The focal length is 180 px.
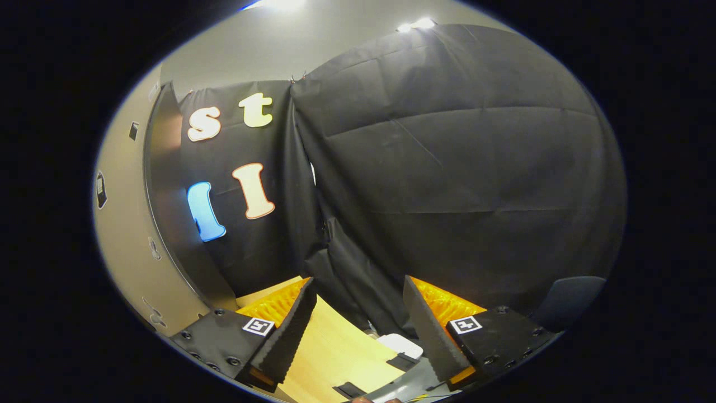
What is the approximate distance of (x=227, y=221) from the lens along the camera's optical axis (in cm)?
66.4

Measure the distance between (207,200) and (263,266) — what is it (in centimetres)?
46.1

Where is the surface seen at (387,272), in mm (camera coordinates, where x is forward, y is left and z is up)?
(727, -123, -332)

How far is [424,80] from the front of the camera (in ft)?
1.299

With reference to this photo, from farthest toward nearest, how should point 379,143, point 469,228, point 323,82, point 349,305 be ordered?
point 349,305 > point 323,82 > point 379,143 > point 469,228

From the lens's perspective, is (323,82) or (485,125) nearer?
(485,125)

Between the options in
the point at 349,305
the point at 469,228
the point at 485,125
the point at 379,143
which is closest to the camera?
the point at 485,125

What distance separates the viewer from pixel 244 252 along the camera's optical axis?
2.334 ft

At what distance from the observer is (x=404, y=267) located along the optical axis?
25.02 inches

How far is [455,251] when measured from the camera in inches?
19.07

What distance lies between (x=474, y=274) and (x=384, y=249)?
0.363 m

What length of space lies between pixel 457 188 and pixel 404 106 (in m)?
0.331

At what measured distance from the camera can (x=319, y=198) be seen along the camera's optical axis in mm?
912

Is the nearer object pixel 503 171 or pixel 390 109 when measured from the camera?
pixel 503 171

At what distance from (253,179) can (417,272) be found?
86.3 centimetres

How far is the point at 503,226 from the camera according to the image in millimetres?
373

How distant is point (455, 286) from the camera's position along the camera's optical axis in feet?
1.627

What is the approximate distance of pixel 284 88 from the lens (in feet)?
2.660

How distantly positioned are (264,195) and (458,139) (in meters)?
0.855

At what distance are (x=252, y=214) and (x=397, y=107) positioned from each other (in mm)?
804

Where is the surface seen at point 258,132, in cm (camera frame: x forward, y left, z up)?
(75.3, 52.8, 43.0)

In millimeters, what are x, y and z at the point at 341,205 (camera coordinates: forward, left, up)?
(780, 78, 2)

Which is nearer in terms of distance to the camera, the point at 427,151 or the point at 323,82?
the point at 427,151
